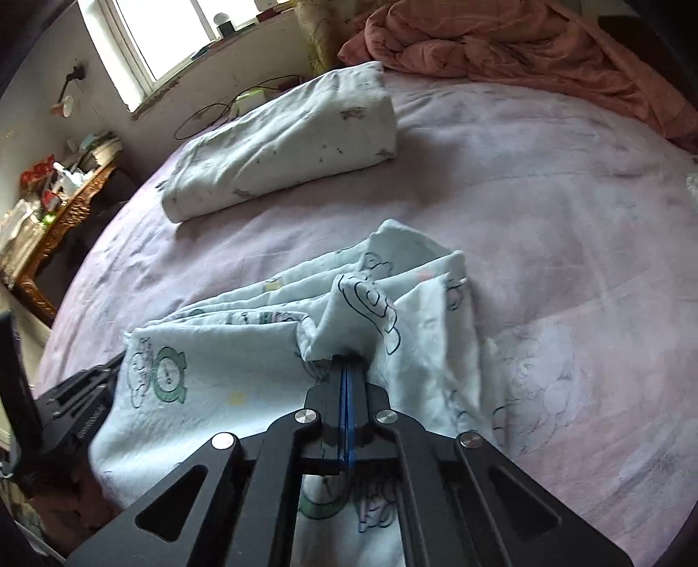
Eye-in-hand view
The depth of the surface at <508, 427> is 3.6 inches.
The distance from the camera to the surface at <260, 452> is 2.3 inches.
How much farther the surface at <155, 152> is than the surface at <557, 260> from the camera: 31.9 inches.
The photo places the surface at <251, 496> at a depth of 1.8 inches.
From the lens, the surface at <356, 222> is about 7.8 inches away.
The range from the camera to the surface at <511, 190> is 6.9 inches.
